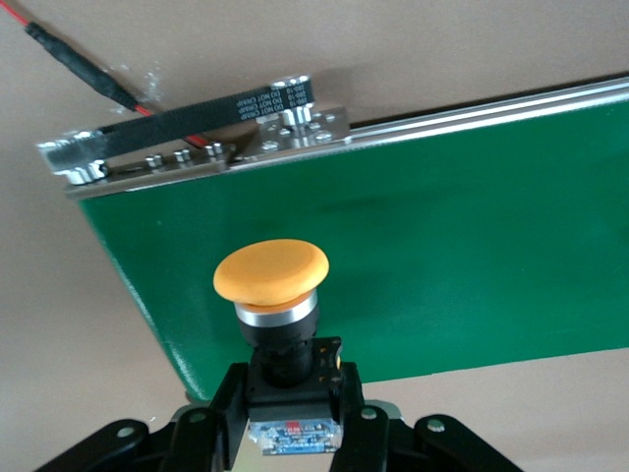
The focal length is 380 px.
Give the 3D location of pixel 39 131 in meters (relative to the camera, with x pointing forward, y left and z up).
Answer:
(0.226, 0.167, 0.065)

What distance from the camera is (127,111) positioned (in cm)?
22.0

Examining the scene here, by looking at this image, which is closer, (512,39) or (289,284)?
(289,284)

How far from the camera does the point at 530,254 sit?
7.34 inches

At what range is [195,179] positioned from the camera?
169mm

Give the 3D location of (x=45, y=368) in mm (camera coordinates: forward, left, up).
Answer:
(333, 240, -113)

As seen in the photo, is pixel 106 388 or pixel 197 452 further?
pixel 106 388

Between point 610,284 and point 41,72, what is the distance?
32.6 centimetres

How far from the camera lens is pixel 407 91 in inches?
8.43

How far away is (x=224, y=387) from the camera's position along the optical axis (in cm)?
13.8

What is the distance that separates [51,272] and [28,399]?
163 mm

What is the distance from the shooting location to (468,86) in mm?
213

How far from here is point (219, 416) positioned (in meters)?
0.12

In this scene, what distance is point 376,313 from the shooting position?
0.678 feet

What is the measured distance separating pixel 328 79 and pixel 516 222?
0.12 meters

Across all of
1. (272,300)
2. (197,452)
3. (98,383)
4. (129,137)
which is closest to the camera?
(197,452)

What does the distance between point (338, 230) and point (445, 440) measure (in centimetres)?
10.2
